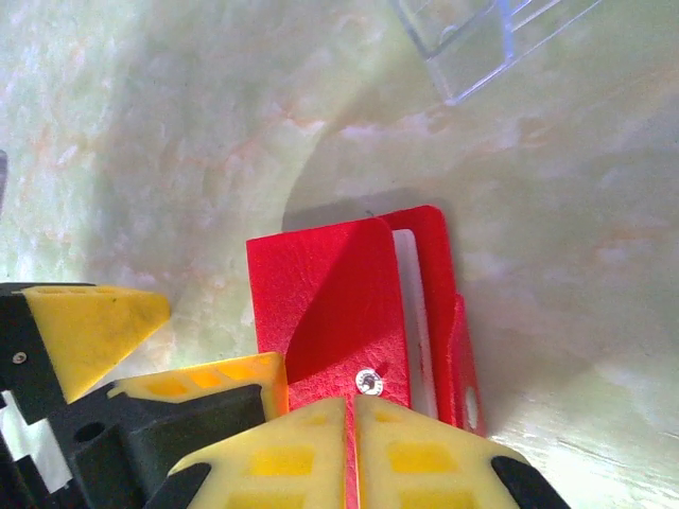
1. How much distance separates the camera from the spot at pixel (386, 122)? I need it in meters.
0.147 meters
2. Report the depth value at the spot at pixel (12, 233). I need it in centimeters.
34.2 centimeters
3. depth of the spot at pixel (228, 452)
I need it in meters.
0.068 meters
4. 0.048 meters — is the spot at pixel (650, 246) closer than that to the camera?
no
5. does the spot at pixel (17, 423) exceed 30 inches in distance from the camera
no
